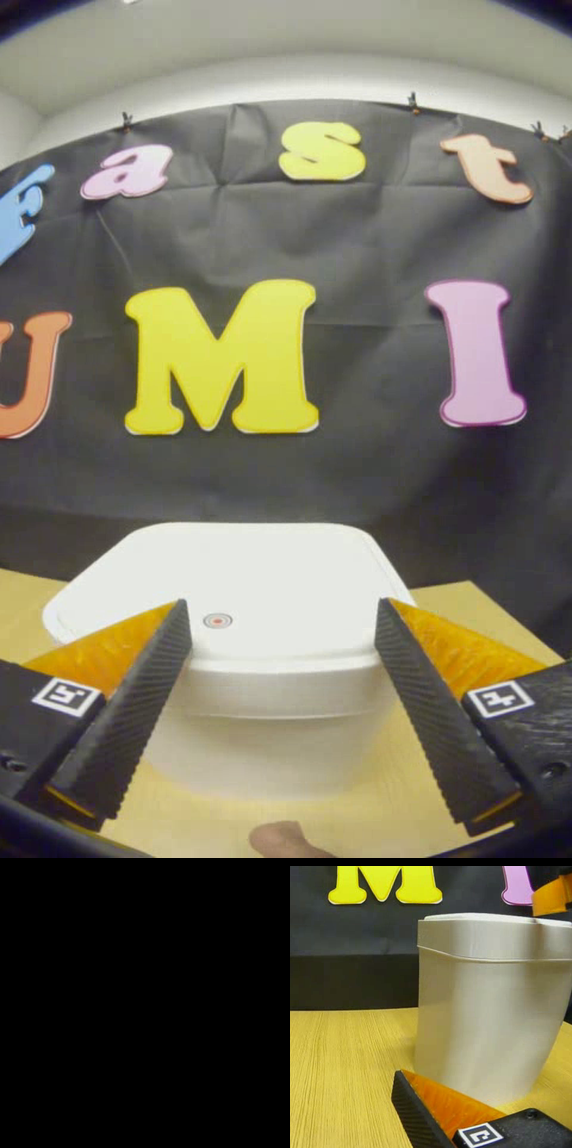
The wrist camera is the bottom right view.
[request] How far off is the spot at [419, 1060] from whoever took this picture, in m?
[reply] Approximately 0.385 m
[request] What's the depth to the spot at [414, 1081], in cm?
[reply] Approximately 14.3 cm
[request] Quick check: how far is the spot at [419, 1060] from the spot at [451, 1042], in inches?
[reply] Approximately 4.8 in
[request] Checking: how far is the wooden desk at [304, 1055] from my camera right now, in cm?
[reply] Approximately 40.7 cm
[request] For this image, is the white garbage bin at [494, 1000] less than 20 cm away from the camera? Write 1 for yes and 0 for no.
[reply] 0
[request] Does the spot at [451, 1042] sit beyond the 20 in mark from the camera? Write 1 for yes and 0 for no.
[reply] 0
